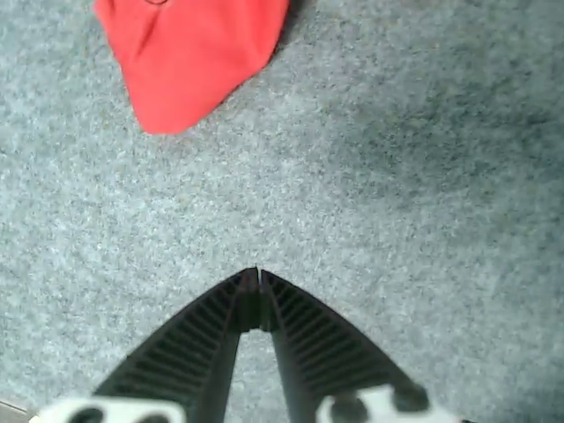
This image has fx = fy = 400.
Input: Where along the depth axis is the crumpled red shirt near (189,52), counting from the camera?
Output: About 17.6cm
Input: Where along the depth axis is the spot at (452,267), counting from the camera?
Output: About 19.6cm
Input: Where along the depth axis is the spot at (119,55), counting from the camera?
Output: About 18.0cm
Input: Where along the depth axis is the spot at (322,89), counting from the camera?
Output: About 18.6cm
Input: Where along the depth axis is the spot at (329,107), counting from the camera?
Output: About 18.8cm
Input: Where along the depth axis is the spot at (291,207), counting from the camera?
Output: About 20.1cm
